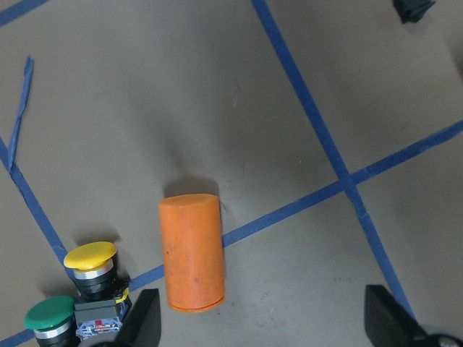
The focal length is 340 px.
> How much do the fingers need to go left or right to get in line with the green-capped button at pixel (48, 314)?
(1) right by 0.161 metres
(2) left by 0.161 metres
2
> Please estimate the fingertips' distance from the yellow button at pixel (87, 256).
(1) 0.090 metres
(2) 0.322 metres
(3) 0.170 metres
3
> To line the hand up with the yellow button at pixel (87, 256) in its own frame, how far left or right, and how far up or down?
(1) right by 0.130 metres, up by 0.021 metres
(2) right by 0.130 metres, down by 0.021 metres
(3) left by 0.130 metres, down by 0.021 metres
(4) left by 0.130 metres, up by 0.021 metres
3
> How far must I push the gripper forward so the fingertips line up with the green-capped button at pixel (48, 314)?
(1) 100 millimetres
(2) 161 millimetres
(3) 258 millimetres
1
